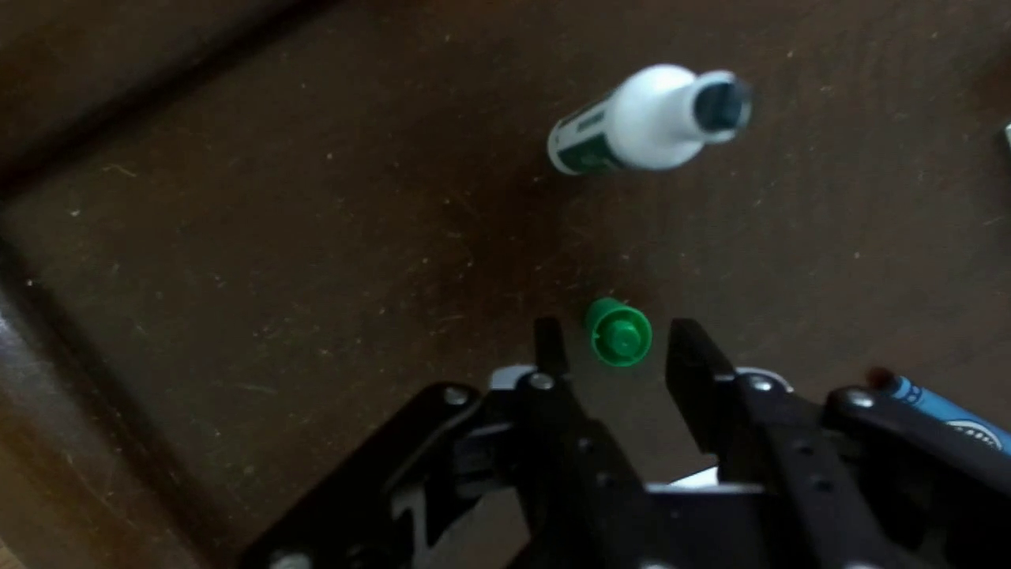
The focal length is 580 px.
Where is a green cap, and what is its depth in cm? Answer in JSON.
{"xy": [619, 326], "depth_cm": 17.2}
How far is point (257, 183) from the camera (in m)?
0.184
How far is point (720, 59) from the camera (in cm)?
18.3
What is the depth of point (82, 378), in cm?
19.1
